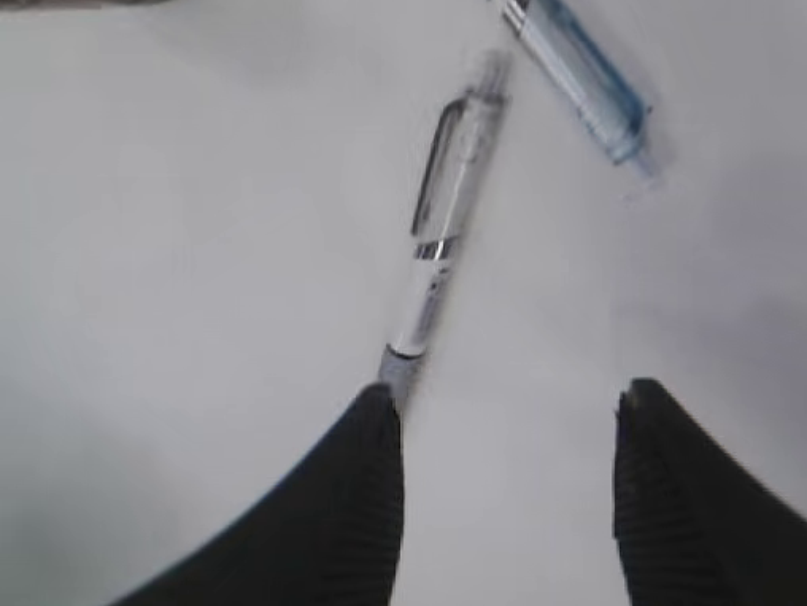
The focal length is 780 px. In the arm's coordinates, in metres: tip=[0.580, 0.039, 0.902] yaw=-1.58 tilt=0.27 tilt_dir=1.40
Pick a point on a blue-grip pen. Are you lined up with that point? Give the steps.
Blue-grip pen: pixel (548, 23)
Going straight down, the gripper lands at: (599, 191)
Offset right in the image ~ -0.014 m
Offset up in the image ~ 0.046 m
Image right, in the arm's axes = (cos(yaw), sin(yaw)) = (cos(-1.58), sin(-1.58)) = (-0.009, -1.000)
Image up, in the arm's axes = (-sin(yaw), cos(yaw)) = (1.000, -0.009)
Move = offset right * image right + offset up * image up = -0.014 * (-0.009, -1.000) + 0.046 * (1.000, -0.009) = (0.046, 0.014) m
Goal = tip + move = (0.580, 0.039) + (0.046, 0.014) = (0.626, 0.053) m
Length of the move = sqrt(0.046**2 + 0.014**2) = 0.048 m
Lined up (within 0.02 m)? 0.048 >= 0.02, so no
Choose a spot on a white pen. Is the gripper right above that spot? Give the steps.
White pen: pixel (447, 223)
Going straight down, the gripper lands at: (599, 191)
Offset right in the image ~ -0.044 m
Offset up in the image ~ -0.011 m
Image right, in the arm's axes = (cos(yaw), sin(yaw)) = (cos(-1.58), sin(-1.58)) = (-0.009, -1.000)
Image up, in the arm's axes = (-sin(yaw), cos(yaw)) = (1.000, -0.009)
Move = offset right * image right + offset up * image up = -0.044 * (-0.009, -1.000) + (-0.011) * (1.000, -0.009) = (-0.011, 0.044) m
Goal = tip + move = (0.580, 0.039) + (-0.011, 0.044) = (0.569, 0.083) m
Length of the move = sqrt((-0.011)**2 + 0.044**2) = 0.045 m
Lined up (within 0.02 m)? 0.045 >= 0.02, so no
